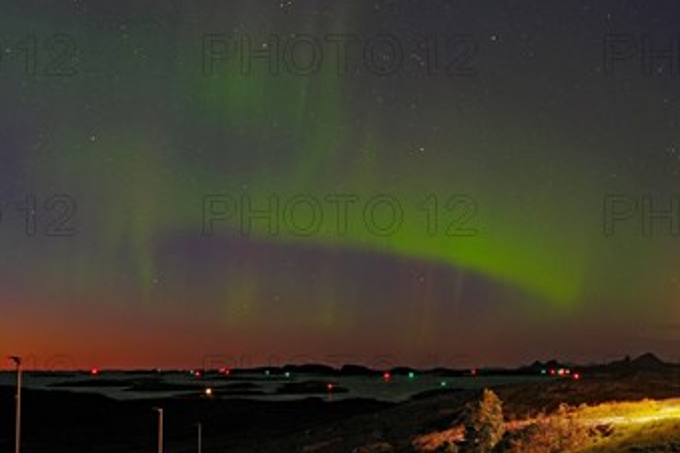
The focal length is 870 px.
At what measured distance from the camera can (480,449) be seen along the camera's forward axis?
31.3m

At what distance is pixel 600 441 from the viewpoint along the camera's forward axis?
2812 cm

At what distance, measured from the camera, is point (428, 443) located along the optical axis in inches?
1556

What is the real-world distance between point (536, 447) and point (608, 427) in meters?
3.06

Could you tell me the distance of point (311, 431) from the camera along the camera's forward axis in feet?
218

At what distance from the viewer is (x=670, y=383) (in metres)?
68.0

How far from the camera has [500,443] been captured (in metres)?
32.9

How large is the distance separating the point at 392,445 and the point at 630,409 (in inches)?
483

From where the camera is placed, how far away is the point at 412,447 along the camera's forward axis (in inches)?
1599

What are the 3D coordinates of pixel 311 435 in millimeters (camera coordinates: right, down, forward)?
(-1987, 14979, 62003)

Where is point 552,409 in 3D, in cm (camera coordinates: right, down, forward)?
(1326, 1146, 5333)

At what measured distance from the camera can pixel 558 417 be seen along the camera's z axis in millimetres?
38071

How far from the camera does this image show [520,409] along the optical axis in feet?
197

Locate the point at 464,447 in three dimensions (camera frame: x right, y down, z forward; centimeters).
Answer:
(472, 843, 3262)
